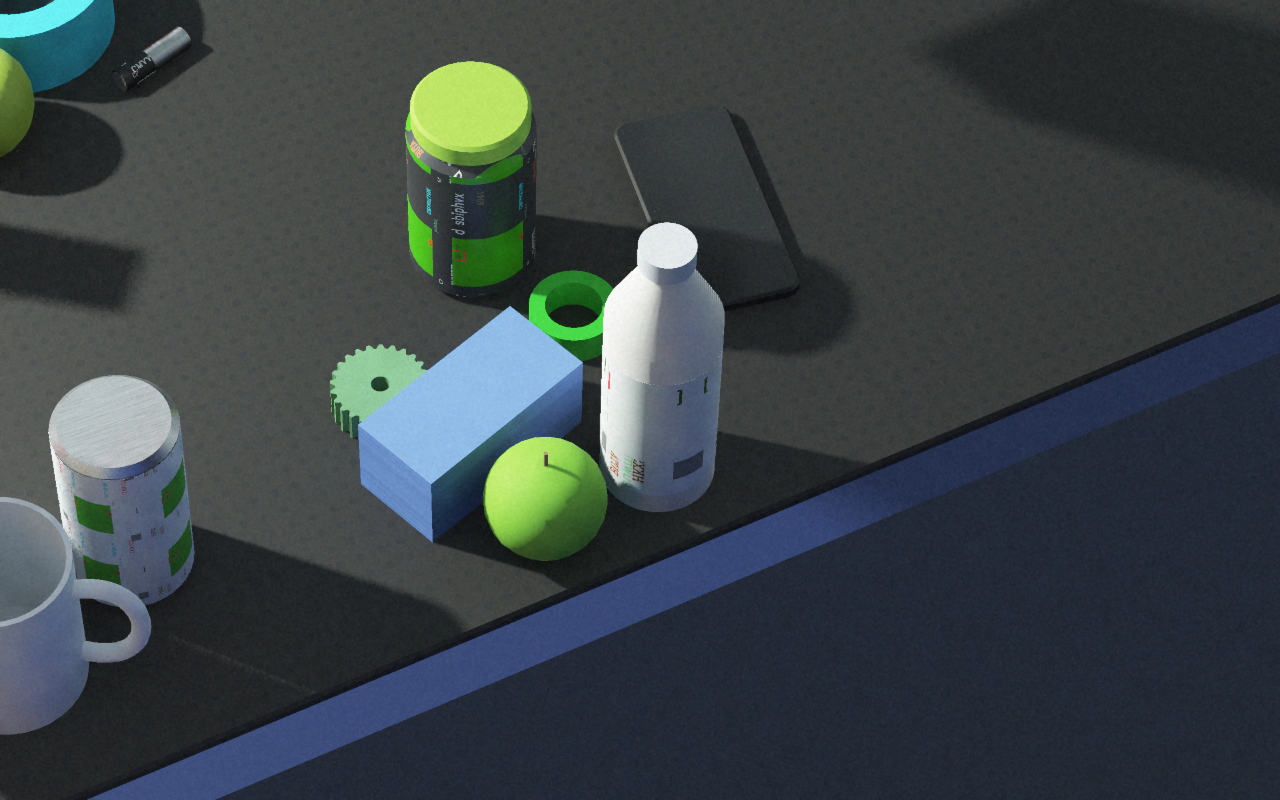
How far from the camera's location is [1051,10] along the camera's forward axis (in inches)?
92.51

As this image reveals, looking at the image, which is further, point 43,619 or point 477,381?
point 477,381

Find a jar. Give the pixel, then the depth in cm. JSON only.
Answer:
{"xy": [471, 179], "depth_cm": 211.9}

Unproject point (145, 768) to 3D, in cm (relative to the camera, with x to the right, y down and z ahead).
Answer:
(-25.2, 18.8, 201.5)

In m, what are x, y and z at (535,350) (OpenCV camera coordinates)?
(-0.056, -0.026, 2.117)

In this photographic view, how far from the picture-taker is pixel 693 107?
2296mm

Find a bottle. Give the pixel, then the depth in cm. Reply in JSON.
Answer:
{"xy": [661, 376], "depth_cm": 202.5}

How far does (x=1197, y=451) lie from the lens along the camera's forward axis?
1532 millimetres

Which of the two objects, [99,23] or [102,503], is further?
[99,23]

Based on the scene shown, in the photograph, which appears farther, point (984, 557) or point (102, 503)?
point (102, 503)

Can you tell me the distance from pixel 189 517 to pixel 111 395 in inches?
3.53

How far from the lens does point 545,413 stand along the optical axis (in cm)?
211.5

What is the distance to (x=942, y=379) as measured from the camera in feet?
7.15

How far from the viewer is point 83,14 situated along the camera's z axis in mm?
2267

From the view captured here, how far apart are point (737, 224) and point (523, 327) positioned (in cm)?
16.9

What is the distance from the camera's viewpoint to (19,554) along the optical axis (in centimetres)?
202.8

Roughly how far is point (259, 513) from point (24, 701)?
0.588 feet

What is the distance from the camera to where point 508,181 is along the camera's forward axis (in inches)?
83.87

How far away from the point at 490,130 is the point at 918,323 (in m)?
0.27
